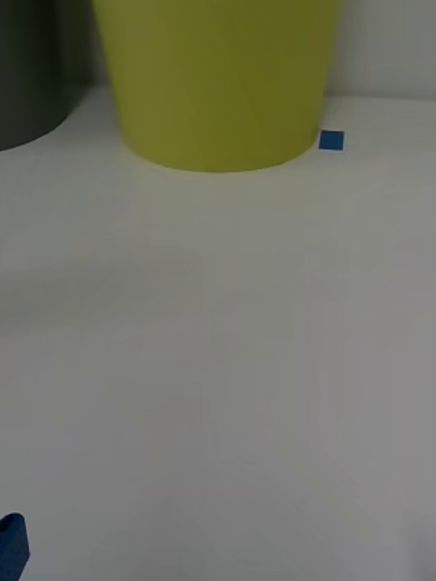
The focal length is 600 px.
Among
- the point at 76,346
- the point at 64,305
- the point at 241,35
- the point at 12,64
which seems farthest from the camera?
the point at 12,64

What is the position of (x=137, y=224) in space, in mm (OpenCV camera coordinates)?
(-50, -40, 383)

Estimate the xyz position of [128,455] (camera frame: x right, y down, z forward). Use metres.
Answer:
(-0.035, 0.066, 0.235)

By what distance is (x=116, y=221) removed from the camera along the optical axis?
38.6 centimetres

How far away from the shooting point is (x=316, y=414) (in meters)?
0.251

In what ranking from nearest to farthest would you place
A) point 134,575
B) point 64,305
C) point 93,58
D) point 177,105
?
1. point 134,575
2. point 64,305
3. point 177,105
4. point 93,58

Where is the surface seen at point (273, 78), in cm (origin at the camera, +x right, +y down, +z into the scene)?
(3.6, -13.7, 40.4)

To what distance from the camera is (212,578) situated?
0.629 feet

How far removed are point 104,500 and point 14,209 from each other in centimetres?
24.2

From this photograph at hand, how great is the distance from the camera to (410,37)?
20.98 inches

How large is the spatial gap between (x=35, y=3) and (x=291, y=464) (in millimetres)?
385

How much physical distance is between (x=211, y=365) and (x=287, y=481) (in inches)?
2.85

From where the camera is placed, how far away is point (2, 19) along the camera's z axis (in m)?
0.433

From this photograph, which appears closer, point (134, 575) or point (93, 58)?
point (134, 575)

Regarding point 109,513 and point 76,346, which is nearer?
point 109,513

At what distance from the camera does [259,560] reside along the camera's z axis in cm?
19.7

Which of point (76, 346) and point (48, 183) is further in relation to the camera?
point (48, 183)

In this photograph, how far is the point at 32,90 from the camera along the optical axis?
0.477 m

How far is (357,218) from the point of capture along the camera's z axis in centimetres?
38.6

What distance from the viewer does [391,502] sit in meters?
0.214

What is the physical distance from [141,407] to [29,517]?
0.064 m

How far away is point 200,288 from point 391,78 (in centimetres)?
34.1

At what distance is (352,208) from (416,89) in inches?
8.93
